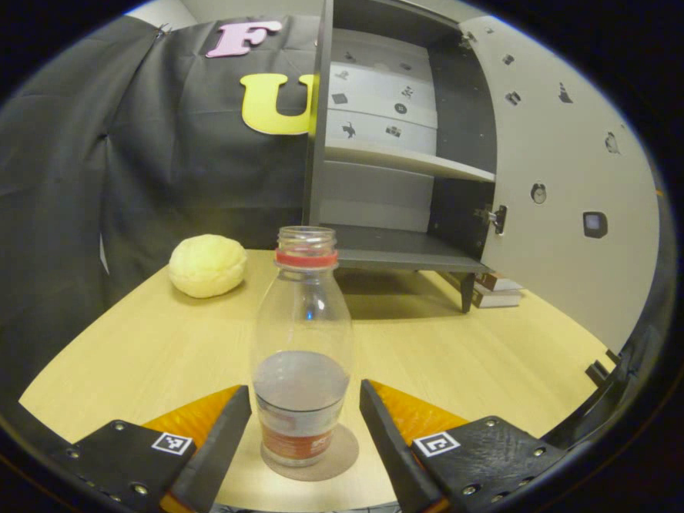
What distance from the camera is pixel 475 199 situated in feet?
1.58

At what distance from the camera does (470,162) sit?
49.8 cm

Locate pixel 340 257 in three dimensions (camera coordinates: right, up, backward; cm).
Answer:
(-0.2, -0.2, -40.0)

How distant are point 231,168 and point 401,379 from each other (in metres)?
0.76

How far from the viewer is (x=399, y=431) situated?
0.262ft

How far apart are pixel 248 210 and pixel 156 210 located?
0.33 metres

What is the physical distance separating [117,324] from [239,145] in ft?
2.15

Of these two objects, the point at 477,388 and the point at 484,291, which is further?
the point at 484,291

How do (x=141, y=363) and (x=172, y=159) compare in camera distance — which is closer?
(x=141, y=363)

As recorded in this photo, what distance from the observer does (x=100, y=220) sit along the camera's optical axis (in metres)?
0.51

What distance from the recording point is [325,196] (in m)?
0.61

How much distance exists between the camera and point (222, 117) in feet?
2.00

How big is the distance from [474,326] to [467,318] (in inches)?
1.28

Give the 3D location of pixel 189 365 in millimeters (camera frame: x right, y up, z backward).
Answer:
(-200, -167, -253)

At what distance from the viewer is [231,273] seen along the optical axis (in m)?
0.44

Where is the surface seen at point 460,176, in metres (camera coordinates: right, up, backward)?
(0.267, 0.202, -0.476)

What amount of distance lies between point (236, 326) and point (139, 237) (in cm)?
63.3

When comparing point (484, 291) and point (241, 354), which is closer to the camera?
point (241, 354)

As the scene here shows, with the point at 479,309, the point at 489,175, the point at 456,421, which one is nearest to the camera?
the point at 456,421

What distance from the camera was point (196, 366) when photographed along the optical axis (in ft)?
0.84

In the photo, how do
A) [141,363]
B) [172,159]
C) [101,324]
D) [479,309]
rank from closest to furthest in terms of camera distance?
1. [141,363]
2. [101,324]
3. [479,309]
4. [172,159]

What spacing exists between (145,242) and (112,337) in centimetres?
56.3

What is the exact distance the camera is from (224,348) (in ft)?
1.00
